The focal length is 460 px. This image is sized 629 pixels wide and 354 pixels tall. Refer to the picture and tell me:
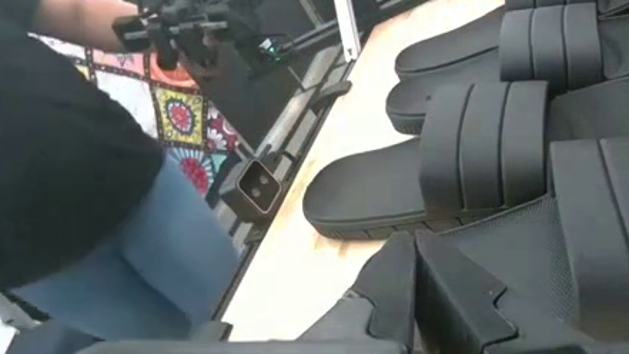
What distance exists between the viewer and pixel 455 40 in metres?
0.455

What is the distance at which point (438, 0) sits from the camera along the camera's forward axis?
26.19 inches

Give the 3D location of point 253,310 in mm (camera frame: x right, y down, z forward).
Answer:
(-45, 102, 363)

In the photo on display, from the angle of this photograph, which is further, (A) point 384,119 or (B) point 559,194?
(A) point 384,119

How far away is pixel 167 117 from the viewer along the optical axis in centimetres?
244.2

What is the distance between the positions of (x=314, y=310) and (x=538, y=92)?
0.206m

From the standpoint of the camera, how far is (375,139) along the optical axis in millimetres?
455

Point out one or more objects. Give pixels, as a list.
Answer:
- person [27, 150]

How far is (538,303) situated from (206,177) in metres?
2.438

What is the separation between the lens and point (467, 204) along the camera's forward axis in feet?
0.860

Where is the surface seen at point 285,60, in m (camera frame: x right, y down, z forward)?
(-0.051, -0.220, 0.883)

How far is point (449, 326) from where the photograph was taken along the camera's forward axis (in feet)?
0.239

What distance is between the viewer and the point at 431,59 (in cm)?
45.2

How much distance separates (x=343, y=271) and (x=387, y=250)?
24.7 centimetres

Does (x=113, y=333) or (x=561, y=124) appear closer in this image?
(x=561, y=124)

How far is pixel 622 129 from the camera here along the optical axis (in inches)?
9.56

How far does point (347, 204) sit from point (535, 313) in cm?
29.0

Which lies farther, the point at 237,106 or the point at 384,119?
the point at 237,106
